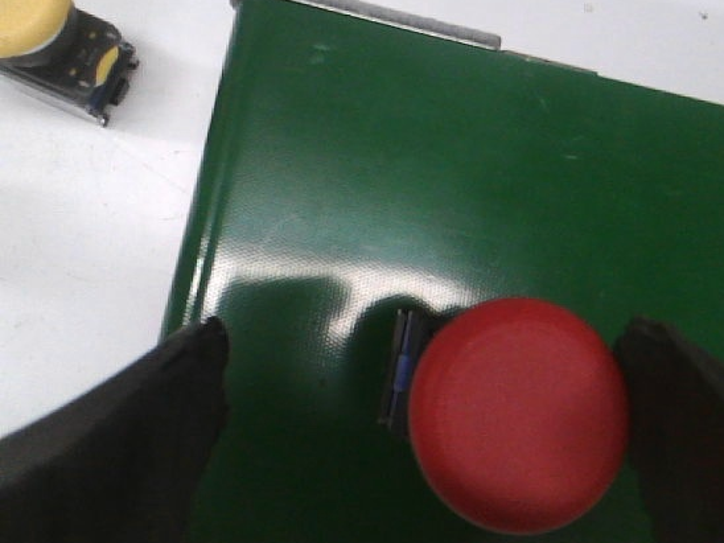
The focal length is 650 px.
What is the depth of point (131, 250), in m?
0.237
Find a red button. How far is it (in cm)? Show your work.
Position in the image: (518, 410)
Edge pixels: (517, 299), (517, 533)
Size in the image = 533 − 299 = 234 px
Physical size ≈ 3.9 cm
Distance from the camera = focal length × physical size / size in the image = 650 × 3.9 / 234 = 10.8 cm
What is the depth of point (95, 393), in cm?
9.1
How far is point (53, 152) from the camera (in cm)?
23.7
